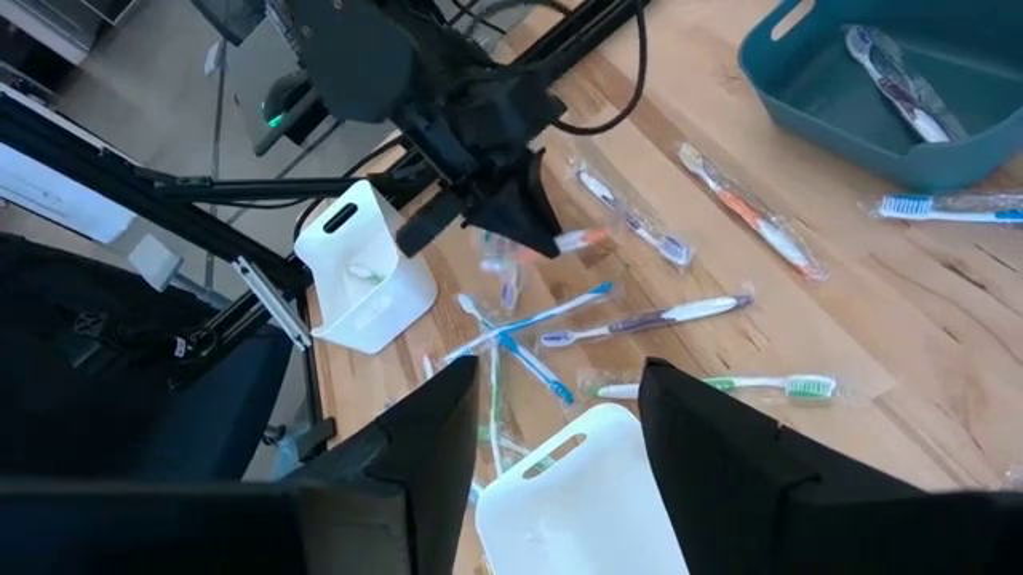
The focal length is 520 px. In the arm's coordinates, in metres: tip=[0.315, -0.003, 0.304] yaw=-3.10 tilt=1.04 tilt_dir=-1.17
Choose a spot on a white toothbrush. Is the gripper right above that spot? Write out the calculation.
White toothbrush: pixel (924, 125)
Spot straight below the gripper: (777, 545)
Offset right in the image ≈ 0.180 m
Offset up in the image ≈ 0.277 m
Image right, in the arm's axes = (cos(yaw), sin(yaw)) = (cos(-3.10), sin(-3.10)) = (-0.999, -0.042)
Image up, in the arm's axes = (-sin(yaw), cos(yaw)) = (0.042, -0.999)
Move = offset right × image right + offset up × image up = 0.180 × (-0.999, -0.042) + 0.277 × (0.042, -0.999) = (-0.168, -0.284) m
Target = tip + move = (0.315, -0.003) + (-0.168, -0.284) = (0.147, -0.287) m
Length of the move = √((-0.168)² + (-0.284)²) = 0.330 m
Lined up (within 0.02 m)? 0.330 ≥ 0.02, so no
